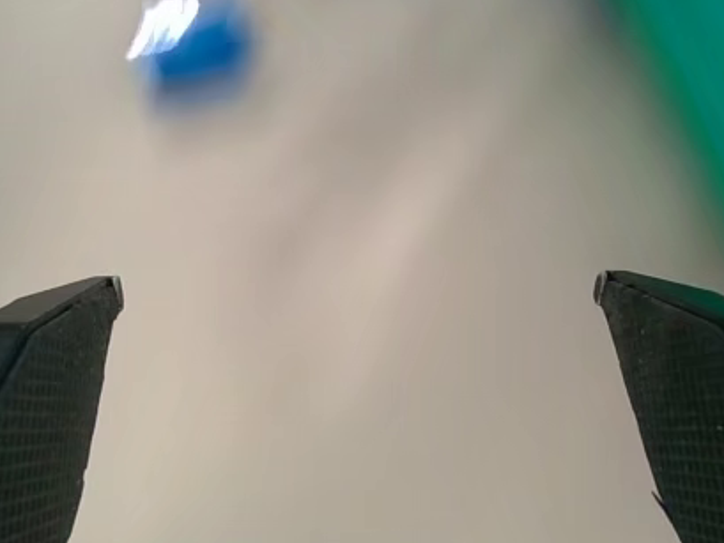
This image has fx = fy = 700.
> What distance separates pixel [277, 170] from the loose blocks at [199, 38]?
approx. 5.8 centimetres
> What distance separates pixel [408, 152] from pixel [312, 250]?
approx. 4.7 centimetres
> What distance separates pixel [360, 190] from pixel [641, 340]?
approx. 13.1 centimetres
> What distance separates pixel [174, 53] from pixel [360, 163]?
approx. 7.7 centimetres
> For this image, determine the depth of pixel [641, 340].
approx. 9.5 centimetres
